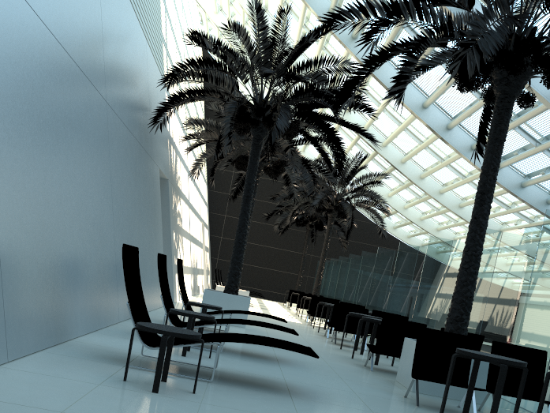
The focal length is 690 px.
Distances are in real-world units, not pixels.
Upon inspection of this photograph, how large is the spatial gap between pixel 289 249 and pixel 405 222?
6935 mm

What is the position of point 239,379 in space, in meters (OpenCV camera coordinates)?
(-0.38, 1.78, 7.02)

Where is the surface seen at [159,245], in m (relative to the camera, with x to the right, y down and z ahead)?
(-2.68, 0.91, 16.10)

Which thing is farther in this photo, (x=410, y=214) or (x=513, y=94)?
(x=410, y=214)

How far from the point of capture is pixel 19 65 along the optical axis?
668 centimetres

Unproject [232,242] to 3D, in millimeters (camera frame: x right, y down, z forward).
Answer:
(-2426, 2011, 39687)

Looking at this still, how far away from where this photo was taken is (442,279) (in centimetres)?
1461

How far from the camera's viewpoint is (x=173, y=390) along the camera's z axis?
568 cm

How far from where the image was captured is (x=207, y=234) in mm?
36984

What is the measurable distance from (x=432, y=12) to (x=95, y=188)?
16.4ft

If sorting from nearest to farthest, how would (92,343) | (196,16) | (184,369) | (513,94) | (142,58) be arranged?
(184,369), (92,343), (513,94), (142,58), (196,16)

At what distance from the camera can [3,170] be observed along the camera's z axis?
5947 mm

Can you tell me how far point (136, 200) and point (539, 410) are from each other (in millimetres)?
8681

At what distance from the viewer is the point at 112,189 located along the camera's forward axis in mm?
10796

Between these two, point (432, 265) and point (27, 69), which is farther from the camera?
point (432, 265)

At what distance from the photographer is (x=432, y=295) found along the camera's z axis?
14.6 meters

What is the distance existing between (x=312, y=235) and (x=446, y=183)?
40.1ft

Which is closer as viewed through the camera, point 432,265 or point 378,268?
point 432,265

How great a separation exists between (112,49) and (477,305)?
23.9 ft

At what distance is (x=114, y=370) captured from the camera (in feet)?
20.1

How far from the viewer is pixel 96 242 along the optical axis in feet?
30.7

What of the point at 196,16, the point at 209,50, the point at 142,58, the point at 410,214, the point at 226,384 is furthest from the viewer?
the point at 196,16

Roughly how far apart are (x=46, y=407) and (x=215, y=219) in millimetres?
35581
